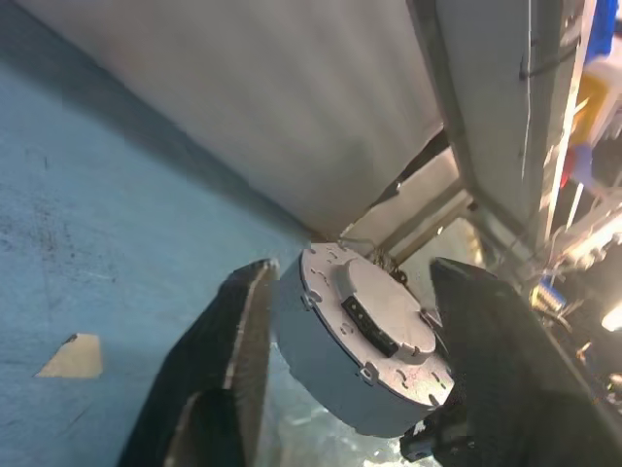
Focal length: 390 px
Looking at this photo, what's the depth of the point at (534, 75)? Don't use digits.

forty-five centimetres

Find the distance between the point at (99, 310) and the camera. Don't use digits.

twenty-one centimetres

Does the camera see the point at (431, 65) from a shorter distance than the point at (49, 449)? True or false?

false

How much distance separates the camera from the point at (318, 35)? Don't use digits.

sixty-five centimetres

